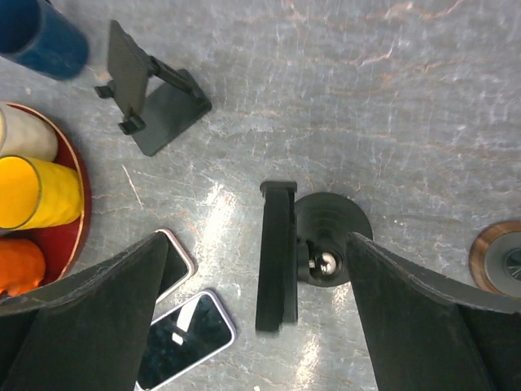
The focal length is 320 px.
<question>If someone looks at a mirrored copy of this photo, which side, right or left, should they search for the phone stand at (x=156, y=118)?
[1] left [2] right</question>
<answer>2</answer>
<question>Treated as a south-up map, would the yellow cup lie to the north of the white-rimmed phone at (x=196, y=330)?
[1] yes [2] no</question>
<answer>2</answer>
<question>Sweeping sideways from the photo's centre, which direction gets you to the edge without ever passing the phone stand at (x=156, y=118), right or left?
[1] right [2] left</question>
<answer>1</answer>
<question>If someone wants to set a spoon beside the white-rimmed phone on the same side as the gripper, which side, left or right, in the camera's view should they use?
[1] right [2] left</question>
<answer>1</answer>
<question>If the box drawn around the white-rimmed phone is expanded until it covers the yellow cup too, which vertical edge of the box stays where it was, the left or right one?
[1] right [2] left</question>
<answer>1</answer>
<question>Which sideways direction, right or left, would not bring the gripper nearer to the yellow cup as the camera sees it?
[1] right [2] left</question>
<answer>1</answer>
